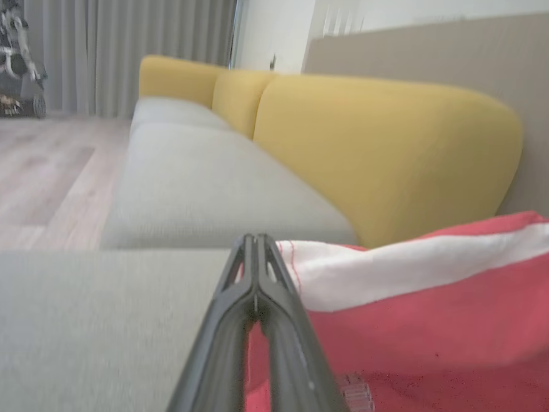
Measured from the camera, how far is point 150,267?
0.370m

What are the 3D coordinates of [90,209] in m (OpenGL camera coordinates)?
(-0.785, -0.015, -1.240)

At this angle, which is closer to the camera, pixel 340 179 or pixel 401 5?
pixel 340 179

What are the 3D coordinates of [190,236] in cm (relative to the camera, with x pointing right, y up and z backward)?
(-15.9, -5.7, -56.5)

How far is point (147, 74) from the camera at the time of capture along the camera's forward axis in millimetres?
2560

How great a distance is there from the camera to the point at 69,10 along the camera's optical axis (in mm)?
2780

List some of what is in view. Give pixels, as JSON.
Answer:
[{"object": "garment", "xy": [446, 317]}]

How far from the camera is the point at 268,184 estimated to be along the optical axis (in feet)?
2.641

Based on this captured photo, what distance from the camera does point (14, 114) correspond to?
7.966ft

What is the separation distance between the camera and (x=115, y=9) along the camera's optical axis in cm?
292.5

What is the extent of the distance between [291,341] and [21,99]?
133.74 inches

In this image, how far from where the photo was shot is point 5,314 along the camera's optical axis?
0.848 feet

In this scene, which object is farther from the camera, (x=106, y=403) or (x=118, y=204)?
(x=118, y=204)

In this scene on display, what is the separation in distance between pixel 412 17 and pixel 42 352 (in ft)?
5.712

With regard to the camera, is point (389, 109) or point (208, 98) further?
point (208, 98)

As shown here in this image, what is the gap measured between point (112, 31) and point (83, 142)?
5.097ft

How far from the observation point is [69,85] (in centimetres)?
299.9

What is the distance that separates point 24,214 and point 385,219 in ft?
4.219
